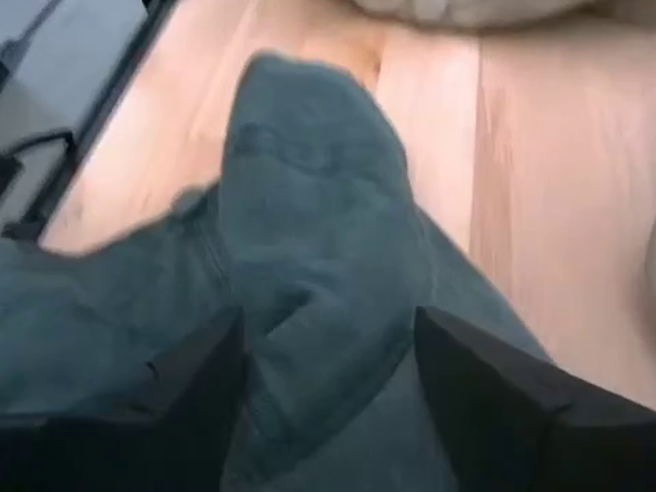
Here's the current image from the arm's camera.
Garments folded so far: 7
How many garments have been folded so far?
So far, 7 garments have been folded.
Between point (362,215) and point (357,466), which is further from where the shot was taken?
Point (362,215), by depth.
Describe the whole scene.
A dark blue-green piece of fabric, possibly a garment, lies bunched up on a light wooden surface. Two dark, blurry gripper fingers reach in from the bottom of the photo. Something pale is partly visible at the top edge, and there are dark items off to the left.
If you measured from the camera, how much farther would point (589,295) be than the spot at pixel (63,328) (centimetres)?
Point (589,295) is 2.8 cm farther back.
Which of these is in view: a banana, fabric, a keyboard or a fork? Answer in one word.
Fabric
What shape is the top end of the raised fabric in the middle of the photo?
It comes up into a rounded hump.
